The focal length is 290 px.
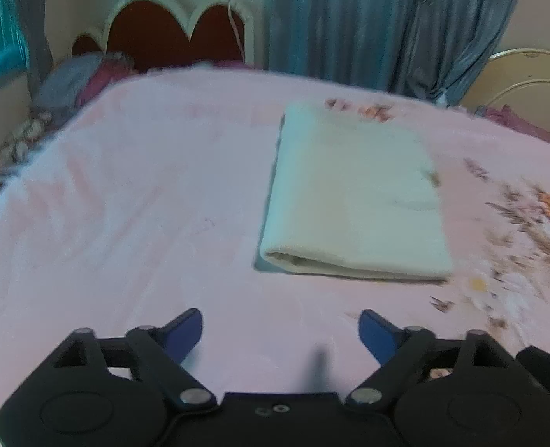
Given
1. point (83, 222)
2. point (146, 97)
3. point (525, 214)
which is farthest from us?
point (146, 97)

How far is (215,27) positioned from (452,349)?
1.800 metres

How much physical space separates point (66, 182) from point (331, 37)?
1.483 m

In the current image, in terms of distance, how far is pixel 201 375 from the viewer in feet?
0.570

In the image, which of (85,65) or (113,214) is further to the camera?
(85,65)

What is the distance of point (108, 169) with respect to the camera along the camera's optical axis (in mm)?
330

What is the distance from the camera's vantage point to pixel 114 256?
241mm

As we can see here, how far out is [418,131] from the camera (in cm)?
43.8

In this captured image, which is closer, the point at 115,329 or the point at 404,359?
the point at 404,359

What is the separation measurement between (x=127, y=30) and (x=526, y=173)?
6.883 feet

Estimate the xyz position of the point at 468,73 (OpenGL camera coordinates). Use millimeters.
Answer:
(1075, 880, -1209)

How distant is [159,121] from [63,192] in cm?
18.6

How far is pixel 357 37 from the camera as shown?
128.1 centimetres

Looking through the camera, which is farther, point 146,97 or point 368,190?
point 146,97

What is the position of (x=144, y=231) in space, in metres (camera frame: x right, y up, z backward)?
(-0.128, -0.006, -0.265)

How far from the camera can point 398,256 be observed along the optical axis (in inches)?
9.07

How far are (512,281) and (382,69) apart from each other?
4.839 feet

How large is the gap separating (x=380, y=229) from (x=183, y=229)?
7.20 inches

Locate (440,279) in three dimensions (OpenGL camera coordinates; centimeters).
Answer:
(15.4, -5.0, -23.5)

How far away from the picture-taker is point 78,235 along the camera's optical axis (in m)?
0.256

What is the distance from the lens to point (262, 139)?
388 millimetres

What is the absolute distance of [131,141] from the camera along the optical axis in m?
0.373

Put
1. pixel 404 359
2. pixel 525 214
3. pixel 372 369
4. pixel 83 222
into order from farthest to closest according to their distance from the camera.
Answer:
pixel 525 214
pixel 83 222
pixel 372 369
pixel 404 359
